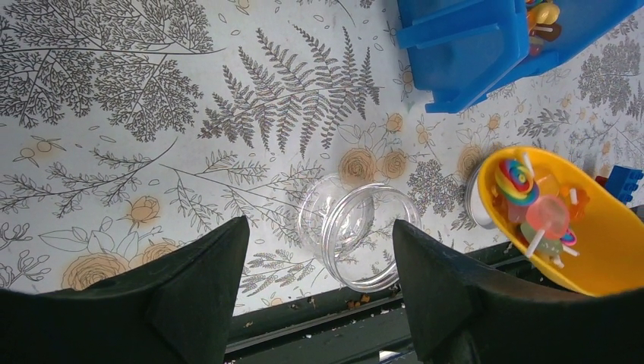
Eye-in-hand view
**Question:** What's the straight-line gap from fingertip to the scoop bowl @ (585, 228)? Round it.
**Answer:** 16 centimeters

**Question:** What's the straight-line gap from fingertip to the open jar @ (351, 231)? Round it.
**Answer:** 16 centimeters

